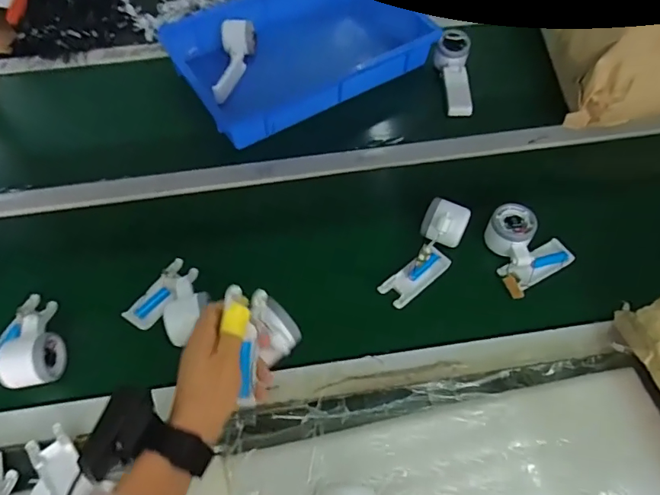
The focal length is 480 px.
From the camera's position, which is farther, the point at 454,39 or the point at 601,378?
the point at 454,39

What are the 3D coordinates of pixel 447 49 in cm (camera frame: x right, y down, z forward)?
(20.8, -35.0, 84.3)

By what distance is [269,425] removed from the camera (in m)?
0.56

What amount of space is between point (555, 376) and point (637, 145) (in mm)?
605

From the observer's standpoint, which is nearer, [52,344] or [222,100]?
[52,344]

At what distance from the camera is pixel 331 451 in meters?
0.54

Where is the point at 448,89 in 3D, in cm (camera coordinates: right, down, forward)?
(20.5, -27.4, 82.4)

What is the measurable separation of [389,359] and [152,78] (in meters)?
0.70

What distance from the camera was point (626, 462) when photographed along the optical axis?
521 mm

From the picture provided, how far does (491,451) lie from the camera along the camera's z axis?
530 mm

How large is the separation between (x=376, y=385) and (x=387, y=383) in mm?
13

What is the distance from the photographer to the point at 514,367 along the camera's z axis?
57.9 centimetres

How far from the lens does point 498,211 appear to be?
25.65 inches

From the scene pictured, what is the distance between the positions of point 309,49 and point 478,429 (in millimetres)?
699

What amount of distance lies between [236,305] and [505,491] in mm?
358

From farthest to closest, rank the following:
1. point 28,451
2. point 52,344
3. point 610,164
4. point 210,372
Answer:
point 610,164 > point 52,344 > point 28,451 > point 210,372

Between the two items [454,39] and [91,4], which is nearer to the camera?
[454,39]

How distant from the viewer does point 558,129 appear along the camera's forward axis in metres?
0.77

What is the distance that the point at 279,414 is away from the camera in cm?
55.9

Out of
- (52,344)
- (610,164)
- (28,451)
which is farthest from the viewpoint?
(610,164)

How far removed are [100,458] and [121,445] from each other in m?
0.01

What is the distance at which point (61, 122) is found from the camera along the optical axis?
2.991ft

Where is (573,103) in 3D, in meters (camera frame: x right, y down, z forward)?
(0.397, -0.236, 0.777)
